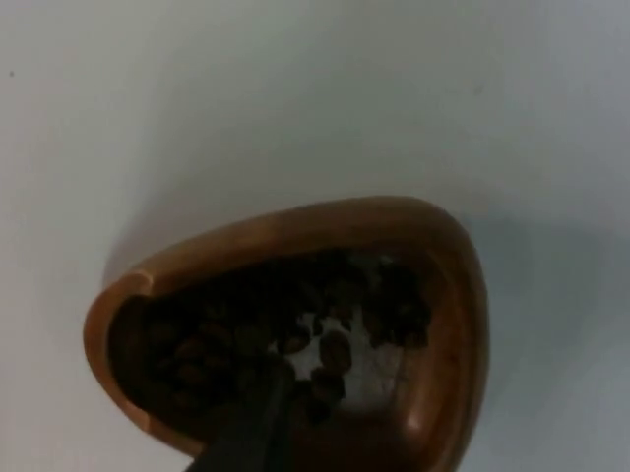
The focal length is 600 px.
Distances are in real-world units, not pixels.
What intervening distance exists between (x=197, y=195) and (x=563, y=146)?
3.78 inches

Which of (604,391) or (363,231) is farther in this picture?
(604,391)

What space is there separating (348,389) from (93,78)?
10.4 cm

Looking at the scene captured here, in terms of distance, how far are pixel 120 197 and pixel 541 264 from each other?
11.3 cm

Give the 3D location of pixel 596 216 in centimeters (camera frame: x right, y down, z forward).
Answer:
(7.5, -1.0, 16.0)

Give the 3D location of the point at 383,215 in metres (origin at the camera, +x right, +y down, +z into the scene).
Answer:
(0.016, -0.009, 0.136)

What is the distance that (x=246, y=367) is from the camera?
15.3cm

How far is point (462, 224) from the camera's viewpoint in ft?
0.523

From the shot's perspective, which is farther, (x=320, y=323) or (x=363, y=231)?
(x=320, y=323)

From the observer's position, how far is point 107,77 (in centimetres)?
15.2

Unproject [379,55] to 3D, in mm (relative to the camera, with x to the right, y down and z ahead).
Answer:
(17, -50, 153)

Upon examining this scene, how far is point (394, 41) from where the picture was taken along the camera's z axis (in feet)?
0.501

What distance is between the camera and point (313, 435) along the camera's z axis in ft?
0.512

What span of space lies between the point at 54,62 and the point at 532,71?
12.0 cm

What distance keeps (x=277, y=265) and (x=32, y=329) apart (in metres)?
0.069

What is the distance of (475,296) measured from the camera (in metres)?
0.137

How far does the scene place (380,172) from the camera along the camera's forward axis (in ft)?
0.515

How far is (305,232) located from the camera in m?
0.136

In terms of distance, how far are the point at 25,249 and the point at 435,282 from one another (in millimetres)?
106

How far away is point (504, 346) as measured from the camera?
6.48 inches
